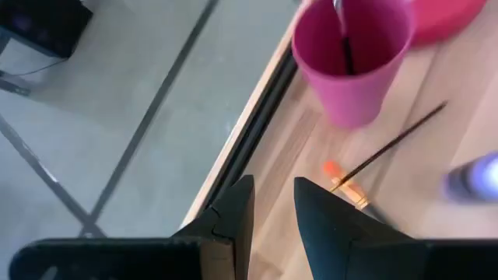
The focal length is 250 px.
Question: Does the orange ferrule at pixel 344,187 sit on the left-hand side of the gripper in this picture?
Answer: no

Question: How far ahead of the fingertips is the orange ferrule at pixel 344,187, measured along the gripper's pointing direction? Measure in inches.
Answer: 5.2 inches

